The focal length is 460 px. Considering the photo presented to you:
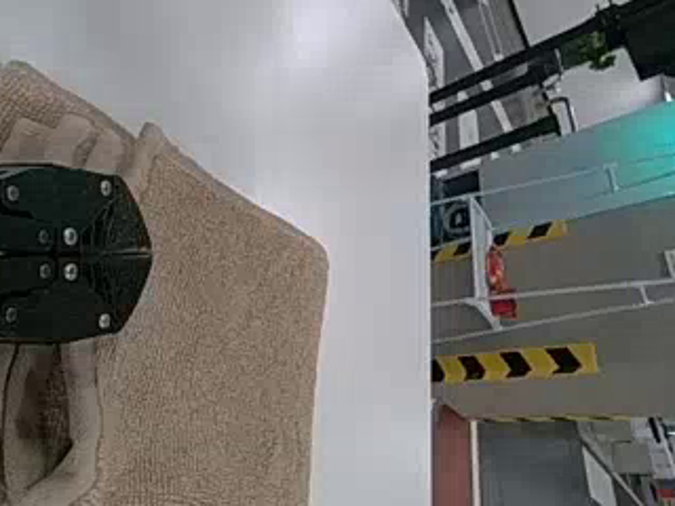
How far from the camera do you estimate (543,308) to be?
204.8 centimetres

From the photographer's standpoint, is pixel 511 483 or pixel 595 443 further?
pixel 595 443

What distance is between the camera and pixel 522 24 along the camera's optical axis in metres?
9.39

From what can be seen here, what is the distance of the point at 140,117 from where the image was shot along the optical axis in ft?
0.88

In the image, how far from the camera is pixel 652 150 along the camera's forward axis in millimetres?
2168

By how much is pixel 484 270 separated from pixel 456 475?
125.3 cm

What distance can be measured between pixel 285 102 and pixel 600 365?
1.93 metres

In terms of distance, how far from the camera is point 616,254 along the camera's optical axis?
80.03 inches

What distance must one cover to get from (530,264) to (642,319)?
510 mm

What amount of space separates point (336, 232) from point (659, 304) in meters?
1.86

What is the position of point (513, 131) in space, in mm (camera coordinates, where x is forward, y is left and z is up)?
(2052, -765, 531)

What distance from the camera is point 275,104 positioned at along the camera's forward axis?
39.1 cm

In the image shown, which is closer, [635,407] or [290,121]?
[290,121]

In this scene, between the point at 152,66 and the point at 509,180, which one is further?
the point at 509,180

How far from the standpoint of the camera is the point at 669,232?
195.8cm

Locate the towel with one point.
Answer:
(220,306)

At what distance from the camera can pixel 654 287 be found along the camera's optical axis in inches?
73.31

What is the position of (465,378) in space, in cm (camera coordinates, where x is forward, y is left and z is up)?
(216.9, -58.6, -58.2)
